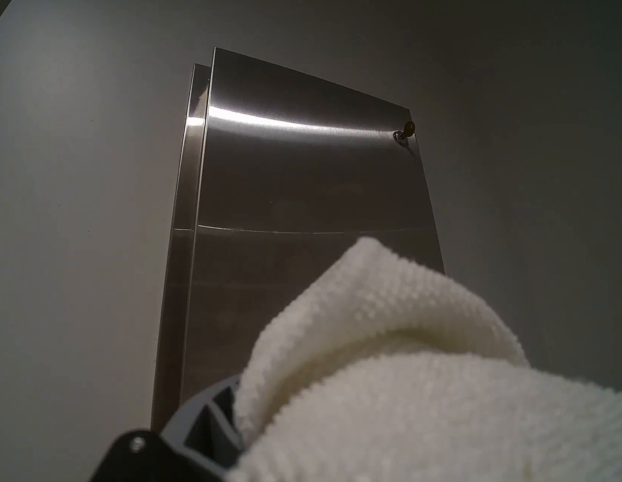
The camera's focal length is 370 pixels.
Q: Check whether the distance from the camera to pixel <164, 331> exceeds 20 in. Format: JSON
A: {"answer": false}
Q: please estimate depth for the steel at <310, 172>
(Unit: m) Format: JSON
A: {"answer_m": 0.43}
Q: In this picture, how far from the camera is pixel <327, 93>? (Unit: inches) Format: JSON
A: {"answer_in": 20}
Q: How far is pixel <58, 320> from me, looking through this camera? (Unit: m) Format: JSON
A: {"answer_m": 0.29}
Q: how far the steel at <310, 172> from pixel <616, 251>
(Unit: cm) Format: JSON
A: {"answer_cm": 50}
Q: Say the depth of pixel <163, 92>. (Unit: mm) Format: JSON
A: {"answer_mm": 456}
